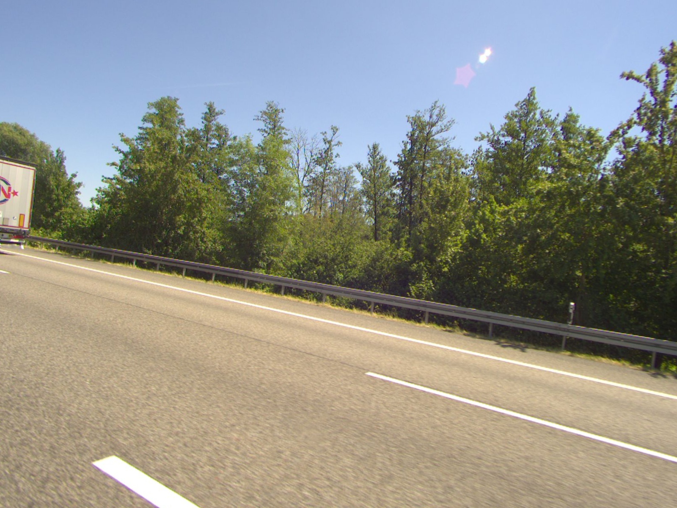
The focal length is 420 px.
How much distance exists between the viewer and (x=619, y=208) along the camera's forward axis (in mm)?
11921

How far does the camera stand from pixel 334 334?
29.8 ft

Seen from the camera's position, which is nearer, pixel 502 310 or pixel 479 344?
pixel 479 344

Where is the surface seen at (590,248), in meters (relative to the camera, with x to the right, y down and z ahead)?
(7.30, -0.15, 12.00)

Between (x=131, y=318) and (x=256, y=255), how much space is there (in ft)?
46.9

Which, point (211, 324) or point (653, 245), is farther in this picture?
point (653, 245)

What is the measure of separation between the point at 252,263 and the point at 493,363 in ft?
54.2

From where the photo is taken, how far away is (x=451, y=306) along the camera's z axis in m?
15.1

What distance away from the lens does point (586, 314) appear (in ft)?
43.1

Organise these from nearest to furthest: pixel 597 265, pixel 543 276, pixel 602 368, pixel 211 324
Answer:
pixel 211 324, pixel 602 368, pixel 597 265, pixel 543 276

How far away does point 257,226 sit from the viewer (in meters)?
21.6

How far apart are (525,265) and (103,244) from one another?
2601 centimetres

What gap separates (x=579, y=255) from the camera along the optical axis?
12.3 metres

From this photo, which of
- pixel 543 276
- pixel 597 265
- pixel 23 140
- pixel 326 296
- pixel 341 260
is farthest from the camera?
pixel 23 140

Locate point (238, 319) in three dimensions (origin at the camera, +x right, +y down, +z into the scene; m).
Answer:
(-2.23, 1.42, 9.36)

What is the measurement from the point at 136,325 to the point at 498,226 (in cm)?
1200

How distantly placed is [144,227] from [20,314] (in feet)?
60.3

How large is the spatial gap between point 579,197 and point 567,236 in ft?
4.08

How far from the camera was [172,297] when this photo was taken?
1184 cm

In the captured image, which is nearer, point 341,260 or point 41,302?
point 41,302

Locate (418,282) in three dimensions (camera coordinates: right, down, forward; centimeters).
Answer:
(311, 105, 1607)

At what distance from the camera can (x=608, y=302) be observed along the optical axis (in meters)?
13.1

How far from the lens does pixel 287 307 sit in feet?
43.2
